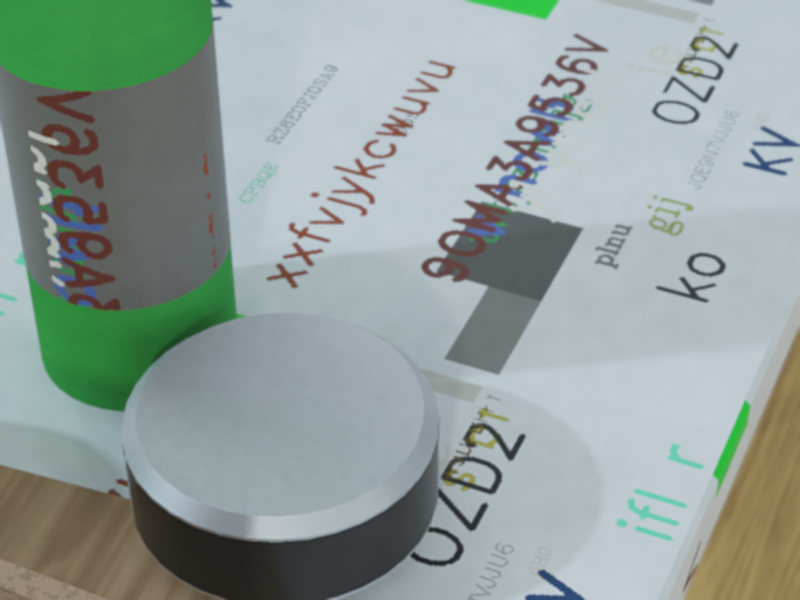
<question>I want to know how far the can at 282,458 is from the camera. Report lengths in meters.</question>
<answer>0.507 meters</answer>
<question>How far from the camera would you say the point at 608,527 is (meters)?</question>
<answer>0.538 meters</answer>
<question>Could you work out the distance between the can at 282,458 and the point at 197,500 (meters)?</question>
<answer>0.026 meters</answer>
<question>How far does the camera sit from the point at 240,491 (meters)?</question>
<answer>0.498 meters</answer>
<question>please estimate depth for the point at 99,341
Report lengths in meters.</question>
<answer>0.555 meters</answer>
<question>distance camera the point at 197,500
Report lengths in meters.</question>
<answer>0.496 meters</answer>
